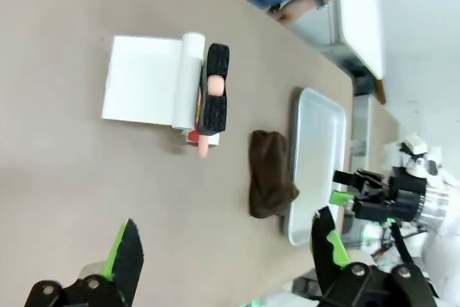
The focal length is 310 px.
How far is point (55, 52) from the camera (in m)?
0.314
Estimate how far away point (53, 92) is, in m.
0.316
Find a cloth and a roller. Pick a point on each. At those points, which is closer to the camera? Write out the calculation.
Cloth: at (269, 185), depth ≈ 55.3 cm
Roller: at (203, 97), depth ≈ 28.8 cm
Comparison: 28.8 < 55.3
Closer: roller
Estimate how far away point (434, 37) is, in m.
2.598
